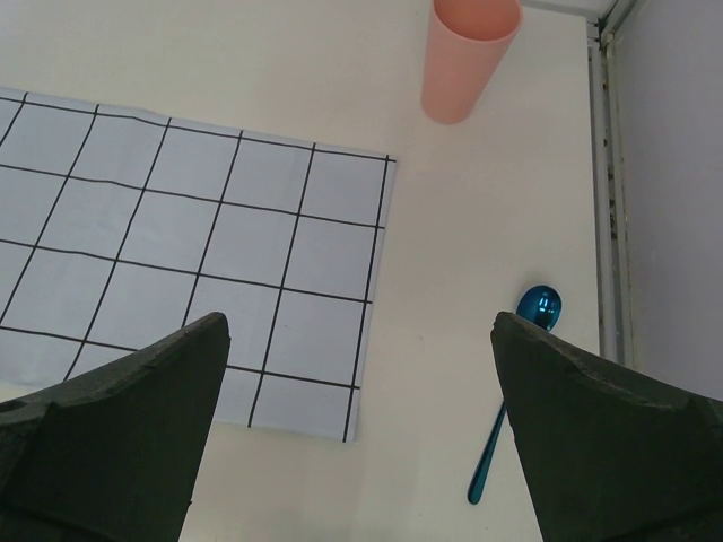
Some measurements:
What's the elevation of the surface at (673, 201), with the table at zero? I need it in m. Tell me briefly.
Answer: Its height is 0.031 m.
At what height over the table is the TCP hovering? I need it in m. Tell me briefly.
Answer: I'd estimate 0.269 m.
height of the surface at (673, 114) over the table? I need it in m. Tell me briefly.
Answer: Its height is 0.052 m.
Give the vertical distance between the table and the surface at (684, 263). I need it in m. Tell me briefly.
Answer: Its height is 0.033 m.
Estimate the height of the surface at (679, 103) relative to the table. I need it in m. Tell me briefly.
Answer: Its height is 0.061 m.
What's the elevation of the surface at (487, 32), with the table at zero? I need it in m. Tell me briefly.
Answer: Its height is 0.091 m.
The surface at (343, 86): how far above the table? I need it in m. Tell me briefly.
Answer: It's 0.000 m up.
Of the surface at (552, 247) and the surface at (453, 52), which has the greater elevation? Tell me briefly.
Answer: It's the surface at (453, 52).
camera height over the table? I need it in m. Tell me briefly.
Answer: The camera is at 0.414 m.
